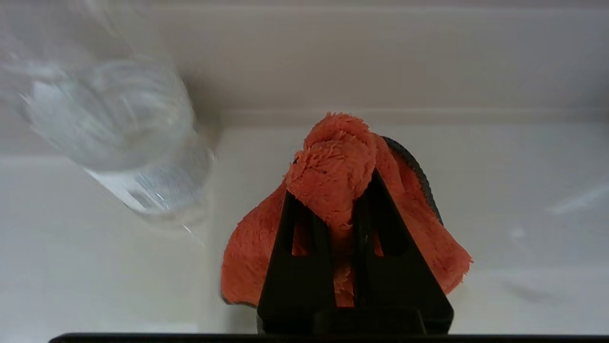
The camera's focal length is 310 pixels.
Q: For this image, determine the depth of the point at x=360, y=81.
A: 0.23 m
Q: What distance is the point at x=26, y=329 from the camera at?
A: 0.22 m
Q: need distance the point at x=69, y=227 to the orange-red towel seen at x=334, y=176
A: 0.27 m
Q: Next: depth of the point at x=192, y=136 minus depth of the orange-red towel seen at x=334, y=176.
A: 0.10 m
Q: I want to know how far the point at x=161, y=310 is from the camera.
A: 0.23 m
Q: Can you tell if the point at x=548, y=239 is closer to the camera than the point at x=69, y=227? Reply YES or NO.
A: YES
